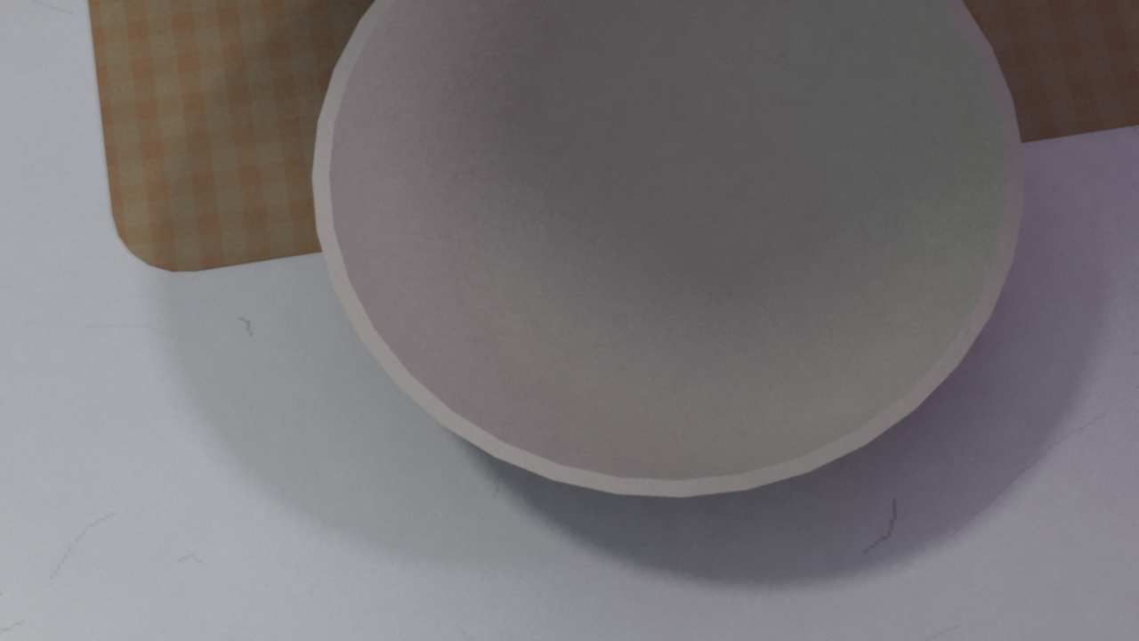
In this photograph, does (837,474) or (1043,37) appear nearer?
(837,474)

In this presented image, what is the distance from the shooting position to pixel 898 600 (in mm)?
543

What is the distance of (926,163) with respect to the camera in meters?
0.56

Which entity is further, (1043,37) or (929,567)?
(1043,37)

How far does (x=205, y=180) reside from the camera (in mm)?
579

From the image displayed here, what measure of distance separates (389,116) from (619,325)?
0.06 metres

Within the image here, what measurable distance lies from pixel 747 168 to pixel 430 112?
0.06 metres

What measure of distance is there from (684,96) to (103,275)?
0.372 feet

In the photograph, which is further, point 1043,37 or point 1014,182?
point 1043,37

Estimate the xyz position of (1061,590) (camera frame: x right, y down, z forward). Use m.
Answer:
(0.086, 0.047, 0.543)

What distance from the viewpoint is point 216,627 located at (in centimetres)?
54.3

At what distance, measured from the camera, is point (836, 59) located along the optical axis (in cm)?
57.3

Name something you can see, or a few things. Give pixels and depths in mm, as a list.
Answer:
- bowl (668, 224): 569 mm

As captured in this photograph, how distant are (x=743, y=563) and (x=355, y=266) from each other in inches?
3.39

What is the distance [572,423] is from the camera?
1.789 ft

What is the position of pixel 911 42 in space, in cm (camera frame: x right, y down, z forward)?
(6.2, -5.1, 56.3)

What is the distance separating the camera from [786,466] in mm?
519

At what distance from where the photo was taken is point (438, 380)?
0.54 metres
